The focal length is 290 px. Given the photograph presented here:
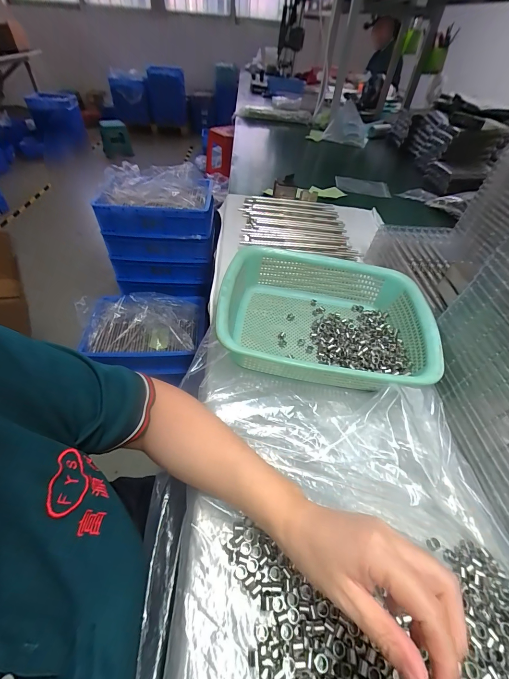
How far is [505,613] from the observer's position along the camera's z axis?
257 millimetres

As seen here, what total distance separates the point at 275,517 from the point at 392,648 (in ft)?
0.327

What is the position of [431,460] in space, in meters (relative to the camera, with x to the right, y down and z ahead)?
(0.195, 0.133, 0.325)

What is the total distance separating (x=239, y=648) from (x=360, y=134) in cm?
171.5

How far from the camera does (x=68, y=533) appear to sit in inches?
8.24

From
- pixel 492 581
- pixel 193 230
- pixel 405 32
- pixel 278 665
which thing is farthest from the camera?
pixel 405 32

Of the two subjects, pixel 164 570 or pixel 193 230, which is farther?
pixel 193 230

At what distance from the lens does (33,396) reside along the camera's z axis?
211 millimetres

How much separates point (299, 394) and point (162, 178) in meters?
1.065

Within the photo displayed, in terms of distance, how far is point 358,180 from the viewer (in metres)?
1.031

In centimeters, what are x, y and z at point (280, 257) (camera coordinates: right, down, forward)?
(4.4, -13.8, 49.6)

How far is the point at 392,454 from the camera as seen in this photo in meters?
0.340

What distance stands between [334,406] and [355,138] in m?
1.452

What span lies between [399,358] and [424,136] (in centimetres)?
125.2

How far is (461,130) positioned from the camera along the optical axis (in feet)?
3.253

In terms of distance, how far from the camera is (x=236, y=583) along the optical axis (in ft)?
0.857

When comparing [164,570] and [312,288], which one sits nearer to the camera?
[164,570]

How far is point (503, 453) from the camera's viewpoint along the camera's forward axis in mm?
309

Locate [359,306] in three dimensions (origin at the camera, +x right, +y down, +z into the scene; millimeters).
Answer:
(185, -58, 518)

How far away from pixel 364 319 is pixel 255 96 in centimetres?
232.9

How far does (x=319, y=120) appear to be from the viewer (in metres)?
1.486

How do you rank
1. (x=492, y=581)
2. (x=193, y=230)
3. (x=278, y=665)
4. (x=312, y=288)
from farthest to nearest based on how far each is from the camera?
(x=193, y=230), (x=312, y=288), (x=492, y=581), (x=278, y=665)

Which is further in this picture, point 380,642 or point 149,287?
point 149,287
